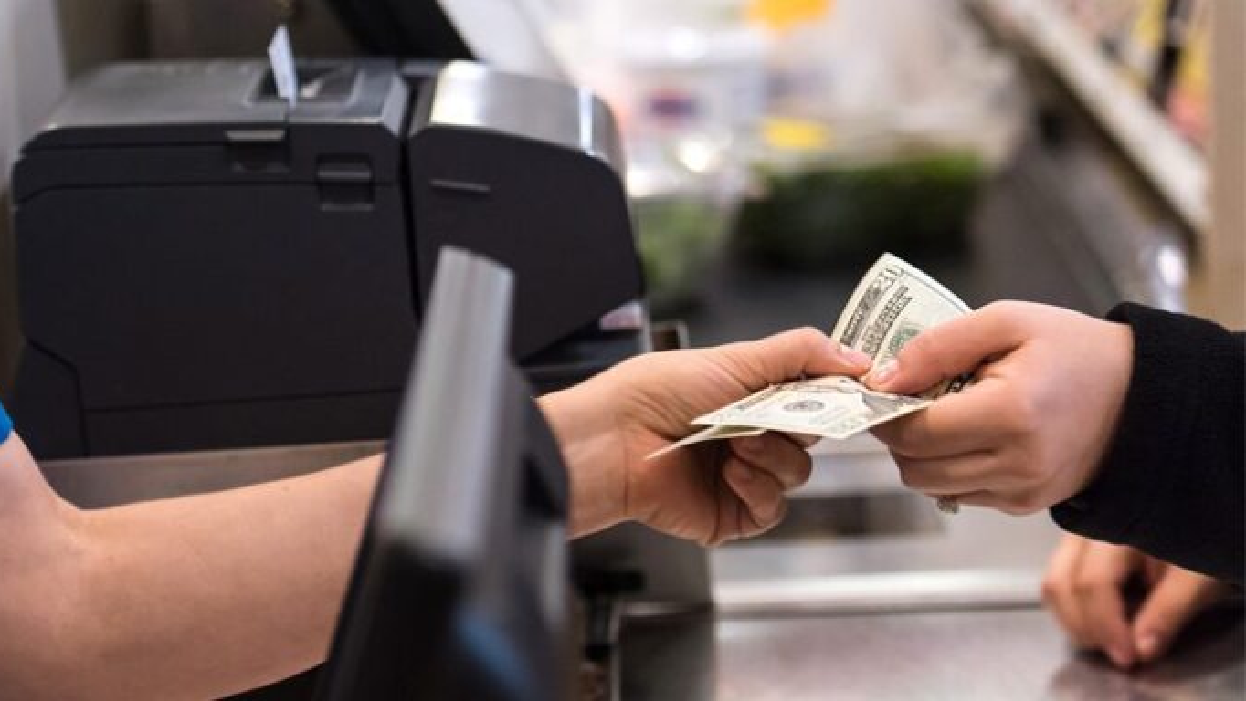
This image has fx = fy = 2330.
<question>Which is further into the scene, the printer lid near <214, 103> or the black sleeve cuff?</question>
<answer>printer lid</answer>
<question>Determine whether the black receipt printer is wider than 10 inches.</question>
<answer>No.</answer>
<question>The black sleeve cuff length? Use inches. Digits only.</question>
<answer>3.9</answer>
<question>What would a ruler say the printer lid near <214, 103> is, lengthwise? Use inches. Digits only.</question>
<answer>7.4</answer>
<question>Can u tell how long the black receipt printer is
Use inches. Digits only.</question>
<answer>11.8</answer>
